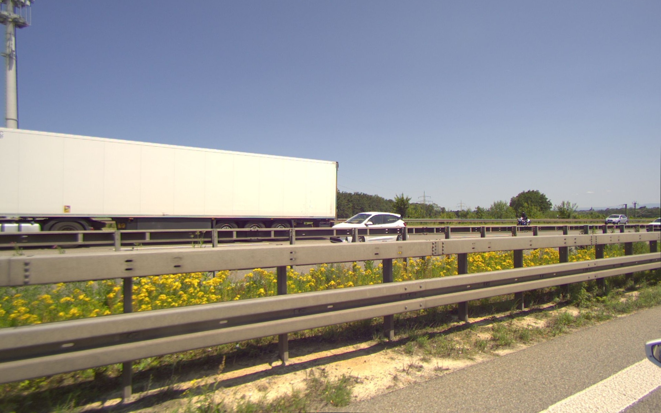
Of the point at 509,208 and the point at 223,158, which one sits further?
the point at 509,208

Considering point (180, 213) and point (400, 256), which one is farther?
point (180, 213)

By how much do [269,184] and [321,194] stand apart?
2855 mm

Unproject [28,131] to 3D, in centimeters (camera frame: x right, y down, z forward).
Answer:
(-1055, -259, 1175)

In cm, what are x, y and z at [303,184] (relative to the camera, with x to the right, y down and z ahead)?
(-150, -116, 1700)

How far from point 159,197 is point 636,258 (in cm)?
1503

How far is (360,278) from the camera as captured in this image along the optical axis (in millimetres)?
6223

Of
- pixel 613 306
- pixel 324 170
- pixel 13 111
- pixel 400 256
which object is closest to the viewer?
pixel 400 256

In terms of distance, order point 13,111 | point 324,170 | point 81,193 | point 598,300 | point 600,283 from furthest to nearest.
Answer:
point 13,111
point 324,170
point 81,193
point 600,283
point 598,300

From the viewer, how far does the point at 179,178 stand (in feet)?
46.3

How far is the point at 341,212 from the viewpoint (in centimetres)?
1816

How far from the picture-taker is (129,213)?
13312 millimetres

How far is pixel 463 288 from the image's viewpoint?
13.9ft

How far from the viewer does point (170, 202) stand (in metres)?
14.0

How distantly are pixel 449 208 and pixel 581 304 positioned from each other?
130 ft

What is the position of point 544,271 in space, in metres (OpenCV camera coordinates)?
(3.17, 0.90, 5.07)

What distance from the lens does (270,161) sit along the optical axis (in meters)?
16.1

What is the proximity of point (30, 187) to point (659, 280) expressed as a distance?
59.5 feet

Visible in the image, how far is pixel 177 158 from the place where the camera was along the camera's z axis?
14064 millimetres

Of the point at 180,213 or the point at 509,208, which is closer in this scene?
the point at 180,213

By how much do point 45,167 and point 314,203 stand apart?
10698 millimetres

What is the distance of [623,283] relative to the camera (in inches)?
278

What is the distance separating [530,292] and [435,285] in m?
3.01
